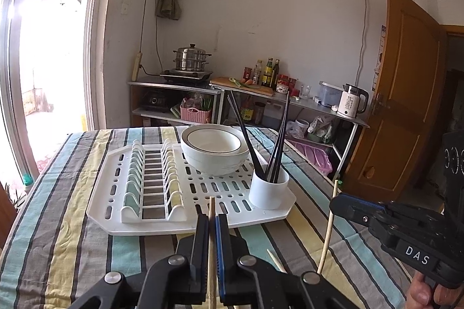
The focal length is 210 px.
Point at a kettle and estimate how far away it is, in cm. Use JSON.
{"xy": [350, 101], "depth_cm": 113.6}
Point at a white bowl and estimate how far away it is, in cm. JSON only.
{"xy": [211, 155], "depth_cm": 38.6}
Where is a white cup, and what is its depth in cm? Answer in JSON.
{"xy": [266, 196], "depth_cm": 35.6}
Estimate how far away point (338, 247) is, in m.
0.31
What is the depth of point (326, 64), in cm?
140.8
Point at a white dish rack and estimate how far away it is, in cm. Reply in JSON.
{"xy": [148, 190], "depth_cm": 38.7}
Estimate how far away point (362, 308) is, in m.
0.20
